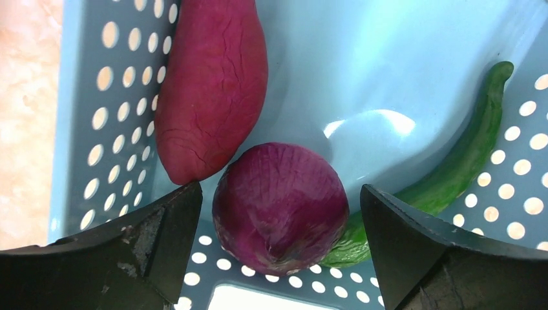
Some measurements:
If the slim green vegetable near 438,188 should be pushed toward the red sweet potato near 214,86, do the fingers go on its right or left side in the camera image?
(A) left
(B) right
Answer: (B) right
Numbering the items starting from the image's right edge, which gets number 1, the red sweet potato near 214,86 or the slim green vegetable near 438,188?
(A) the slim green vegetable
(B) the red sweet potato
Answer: (A) the slim green vegetable
